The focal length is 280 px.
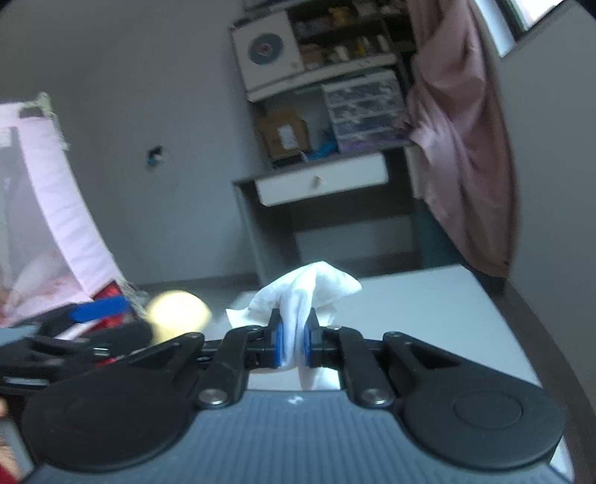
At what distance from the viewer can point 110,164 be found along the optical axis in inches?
78.96

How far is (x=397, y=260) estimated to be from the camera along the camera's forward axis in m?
1.654

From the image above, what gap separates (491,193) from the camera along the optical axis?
84.4 centimetres

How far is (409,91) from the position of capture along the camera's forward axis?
1.114 m

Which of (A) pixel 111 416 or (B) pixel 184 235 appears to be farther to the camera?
(B) pixel 184 235

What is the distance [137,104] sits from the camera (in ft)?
5.816

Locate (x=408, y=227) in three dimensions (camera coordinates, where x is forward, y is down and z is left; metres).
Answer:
(1.568, -0.140, -0.655)

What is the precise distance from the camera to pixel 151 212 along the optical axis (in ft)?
6.781

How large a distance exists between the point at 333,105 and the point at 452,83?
0.646 meters

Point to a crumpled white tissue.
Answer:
(309, 287)

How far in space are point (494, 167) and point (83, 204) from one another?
1370mm

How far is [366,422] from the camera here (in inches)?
1.92

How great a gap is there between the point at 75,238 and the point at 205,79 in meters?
1.590

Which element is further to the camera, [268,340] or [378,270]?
[378,270]

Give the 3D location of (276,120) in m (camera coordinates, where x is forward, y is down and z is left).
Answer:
(1.509, -0.769, 0.135)

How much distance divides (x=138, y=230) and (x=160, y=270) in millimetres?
415

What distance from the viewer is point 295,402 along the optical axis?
5.6 cm

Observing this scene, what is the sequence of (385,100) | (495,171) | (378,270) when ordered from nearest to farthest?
(495,171) → (385,100) → (378,270)
